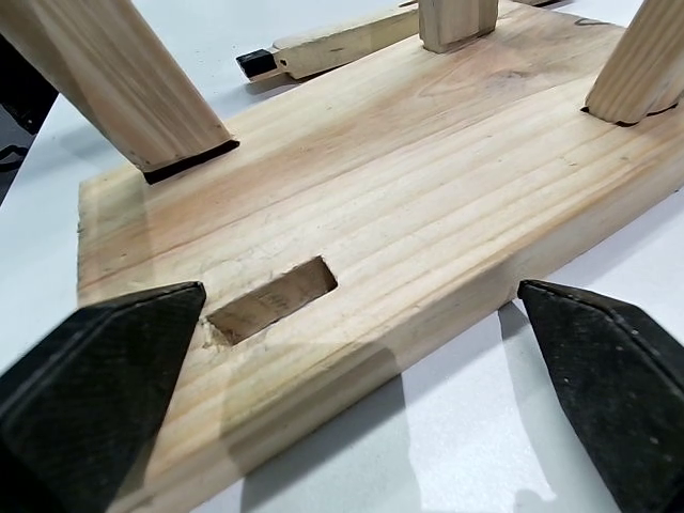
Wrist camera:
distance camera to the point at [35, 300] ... 16.6 centimeters
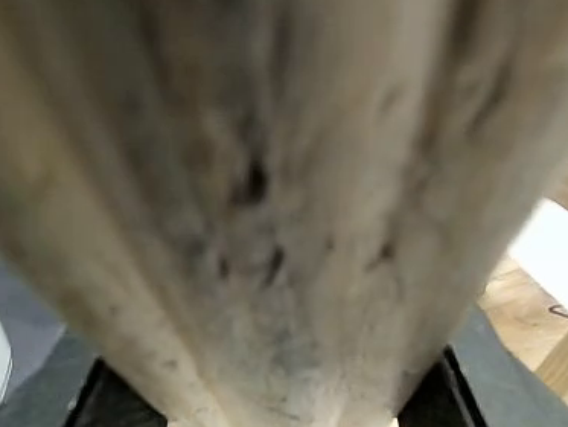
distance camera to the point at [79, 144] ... 4.0 centimeters
